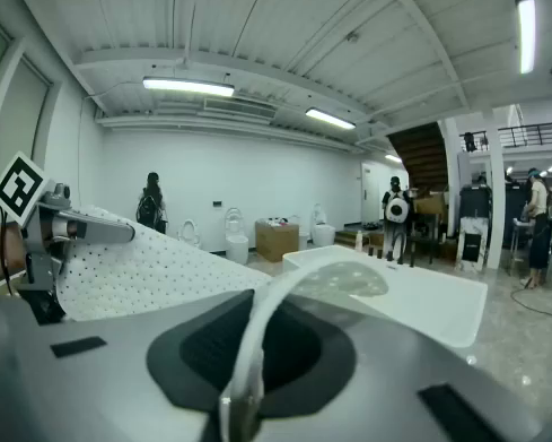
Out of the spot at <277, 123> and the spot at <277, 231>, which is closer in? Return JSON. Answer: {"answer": "spot at <277, 231>"}
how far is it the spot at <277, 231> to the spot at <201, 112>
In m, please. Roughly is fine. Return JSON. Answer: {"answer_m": 2.6}
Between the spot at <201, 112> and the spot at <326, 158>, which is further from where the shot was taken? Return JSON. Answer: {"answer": "spot at <326, 158>"}
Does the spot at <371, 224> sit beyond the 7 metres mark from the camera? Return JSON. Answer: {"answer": false}
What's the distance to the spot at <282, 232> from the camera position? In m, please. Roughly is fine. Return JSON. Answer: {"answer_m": 3.2}
